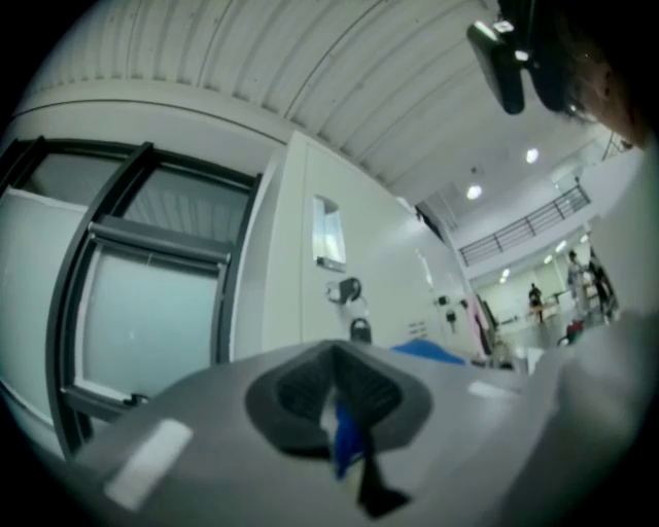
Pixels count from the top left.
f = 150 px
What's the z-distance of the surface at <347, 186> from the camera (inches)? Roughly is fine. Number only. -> 10
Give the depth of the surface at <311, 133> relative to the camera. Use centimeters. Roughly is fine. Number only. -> 103
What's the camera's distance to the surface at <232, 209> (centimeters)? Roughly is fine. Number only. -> 98
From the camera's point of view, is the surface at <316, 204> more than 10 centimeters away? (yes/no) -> yes
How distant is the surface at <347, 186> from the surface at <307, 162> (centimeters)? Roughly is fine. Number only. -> 8
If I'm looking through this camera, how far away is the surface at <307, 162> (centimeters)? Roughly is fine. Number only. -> 22
